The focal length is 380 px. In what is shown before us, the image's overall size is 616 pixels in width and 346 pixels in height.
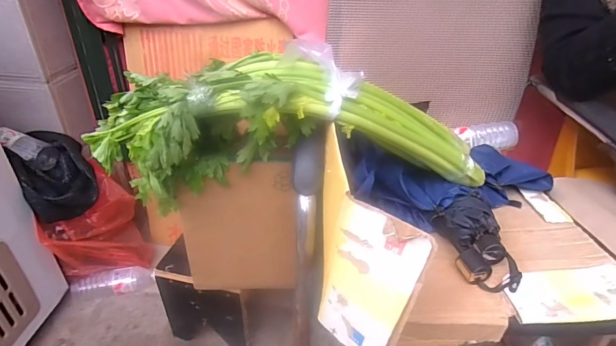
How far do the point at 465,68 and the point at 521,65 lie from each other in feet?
0.379

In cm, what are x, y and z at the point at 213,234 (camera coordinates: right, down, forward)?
(-17.3, 11.3, 69.1)

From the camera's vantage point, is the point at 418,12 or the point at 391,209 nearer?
the point at 391,209

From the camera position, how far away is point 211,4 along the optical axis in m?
0.876

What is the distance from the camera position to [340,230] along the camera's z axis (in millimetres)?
415

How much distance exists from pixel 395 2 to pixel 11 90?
2.893ft

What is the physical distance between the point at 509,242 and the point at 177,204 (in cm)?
57.1

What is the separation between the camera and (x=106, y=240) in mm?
1008

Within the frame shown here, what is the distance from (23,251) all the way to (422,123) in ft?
2.837

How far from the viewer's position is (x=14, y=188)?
0.792 meters

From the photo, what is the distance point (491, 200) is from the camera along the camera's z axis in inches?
27.94

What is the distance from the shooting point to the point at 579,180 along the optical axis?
2.661 feet

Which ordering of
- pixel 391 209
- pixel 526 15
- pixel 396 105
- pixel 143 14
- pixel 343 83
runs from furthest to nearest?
1. pixel 143 14
2. pixel 526 15
3. pixel 391 209
4. pixel 396 105
5. pixel 343 83

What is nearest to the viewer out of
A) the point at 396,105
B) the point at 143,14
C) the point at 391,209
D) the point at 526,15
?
the point at 396,105

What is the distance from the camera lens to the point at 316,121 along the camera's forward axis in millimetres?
558

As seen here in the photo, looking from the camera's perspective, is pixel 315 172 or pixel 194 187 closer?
pixel 315 172

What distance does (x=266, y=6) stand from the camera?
33.59 inches

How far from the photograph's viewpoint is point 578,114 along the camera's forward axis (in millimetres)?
668

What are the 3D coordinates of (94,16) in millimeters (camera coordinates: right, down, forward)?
(-501, -367, 886)

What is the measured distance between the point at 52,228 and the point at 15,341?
24.5cm

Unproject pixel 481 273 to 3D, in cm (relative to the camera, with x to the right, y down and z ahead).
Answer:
(25.4, 14.8, 55.5)

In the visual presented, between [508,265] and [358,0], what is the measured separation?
0.576 meters

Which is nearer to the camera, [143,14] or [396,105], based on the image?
[396,105]
